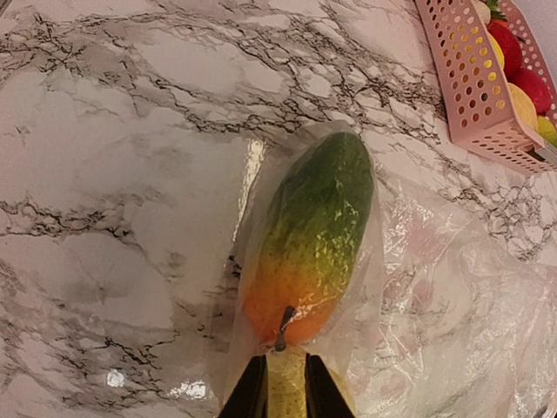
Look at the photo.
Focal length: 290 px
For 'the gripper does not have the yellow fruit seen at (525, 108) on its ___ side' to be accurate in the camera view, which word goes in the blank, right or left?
left
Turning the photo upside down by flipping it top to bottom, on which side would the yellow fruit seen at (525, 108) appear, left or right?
right
